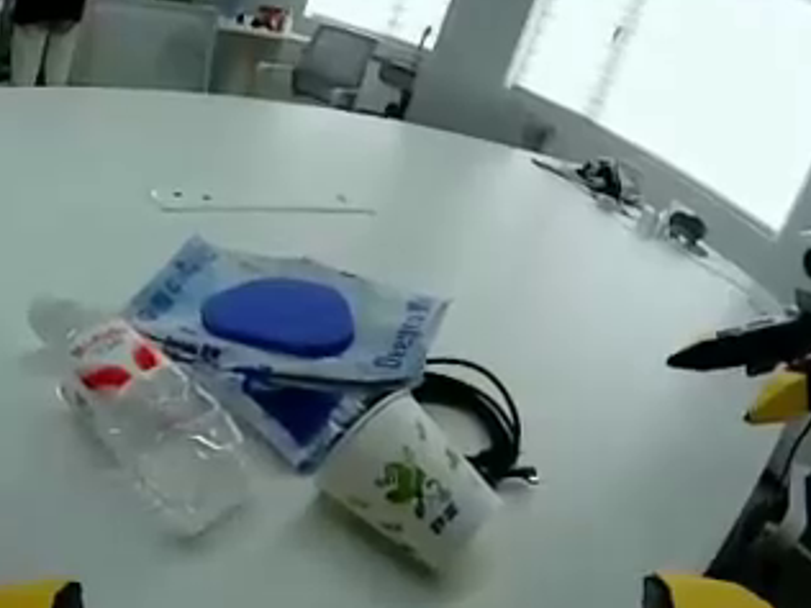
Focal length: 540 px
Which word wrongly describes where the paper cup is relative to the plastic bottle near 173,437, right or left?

Left

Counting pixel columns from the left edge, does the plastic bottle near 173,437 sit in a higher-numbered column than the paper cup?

No

